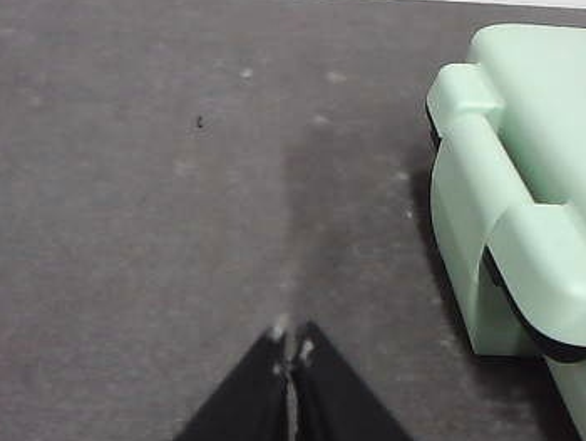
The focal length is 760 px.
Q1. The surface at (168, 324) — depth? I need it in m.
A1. 0.313

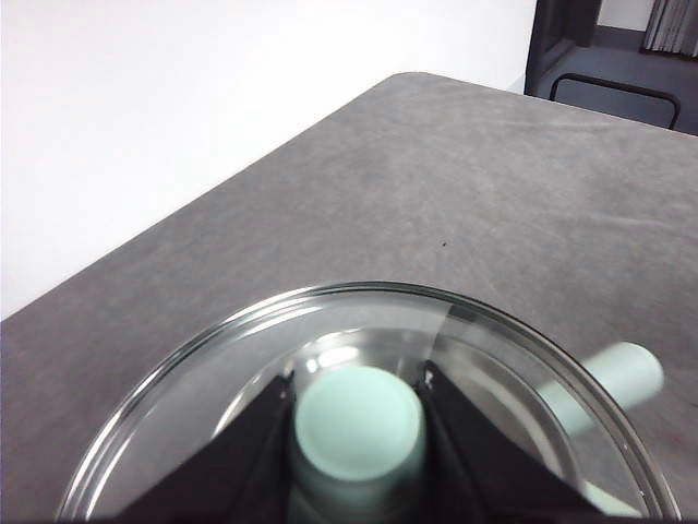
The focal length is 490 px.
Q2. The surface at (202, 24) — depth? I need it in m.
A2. 0.513

